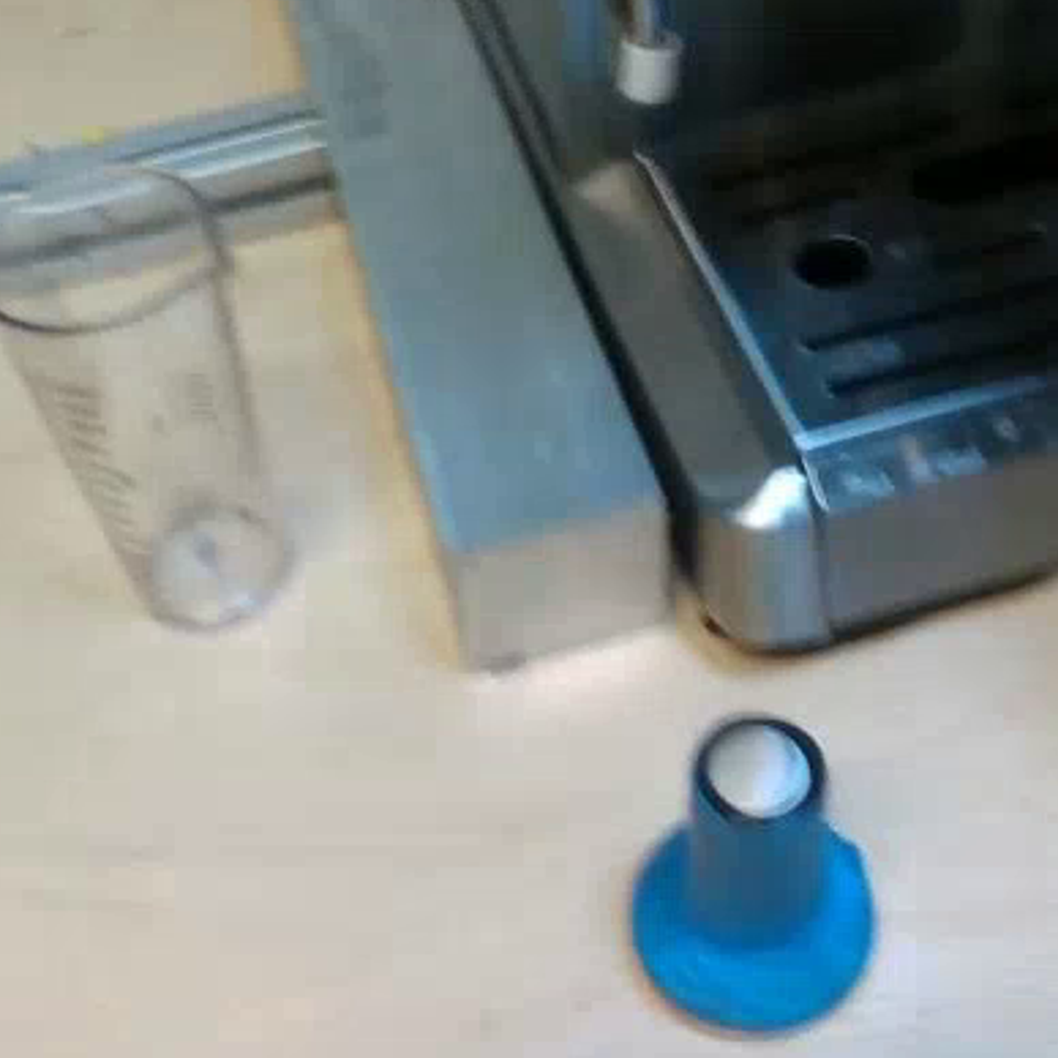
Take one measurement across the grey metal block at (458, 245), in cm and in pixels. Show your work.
Real size: about 5.0 cm
Edges: (363, 272), (550, 221)
Apparent size = sqrt((550 - 363)^2 + (272 - 221)^2) = 194 px
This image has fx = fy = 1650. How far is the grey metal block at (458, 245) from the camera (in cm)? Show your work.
Distance = focal length * real size / apparent size = 1650 * 5.0 / 194 = 42.5 cm
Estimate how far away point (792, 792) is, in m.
0.296
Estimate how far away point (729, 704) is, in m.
0.389
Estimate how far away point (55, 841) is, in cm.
38.8
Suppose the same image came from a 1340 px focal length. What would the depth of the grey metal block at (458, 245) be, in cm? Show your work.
Distance = focal length * real size / apparent size = 1340 * 5.0 / 194 = 34.5 cm
